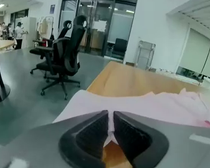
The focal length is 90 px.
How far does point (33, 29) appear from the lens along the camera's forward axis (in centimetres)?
314.6

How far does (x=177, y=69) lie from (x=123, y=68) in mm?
3896

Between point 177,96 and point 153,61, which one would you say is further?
point 153,61

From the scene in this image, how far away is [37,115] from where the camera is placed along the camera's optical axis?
93.4cm

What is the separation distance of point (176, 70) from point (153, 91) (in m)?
3.969

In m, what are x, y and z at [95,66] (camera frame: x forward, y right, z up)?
(2.714, -0.307, 0.565)

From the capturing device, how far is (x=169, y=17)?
215.1cm

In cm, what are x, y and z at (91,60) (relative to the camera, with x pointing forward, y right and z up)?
(317.9, -54.2, 90.9)

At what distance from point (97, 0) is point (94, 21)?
965 millimetres

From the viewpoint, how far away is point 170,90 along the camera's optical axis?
1.273 feet

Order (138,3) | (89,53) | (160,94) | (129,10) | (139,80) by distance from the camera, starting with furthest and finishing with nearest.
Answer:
(89,53) > (129,10) > (138,3) > (139,80) > (160,94)

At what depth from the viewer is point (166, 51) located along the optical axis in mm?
2785

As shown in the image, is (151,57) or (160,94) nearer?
(160,94)

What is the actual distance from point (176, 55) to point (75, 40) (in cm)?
380.6

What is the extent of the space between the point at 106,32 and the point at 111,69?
11.284ft

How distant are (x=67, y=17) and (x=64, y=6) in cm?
64.1

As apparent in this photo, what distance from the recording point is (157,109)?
239mm

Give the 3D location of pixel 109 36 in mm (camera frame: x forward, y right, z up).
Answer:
(3343, 175, 2065)

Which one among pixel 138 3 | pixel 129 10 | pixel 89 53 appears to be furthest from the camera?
pixel 89 53

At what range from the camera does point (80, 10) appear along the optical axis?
9.612 feet

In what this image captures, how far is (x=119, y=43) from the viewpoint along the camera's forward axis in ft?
10.472

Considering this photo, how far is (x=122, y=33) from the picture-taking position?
3163mm

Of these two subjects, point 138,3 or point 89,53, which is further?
point 89,53
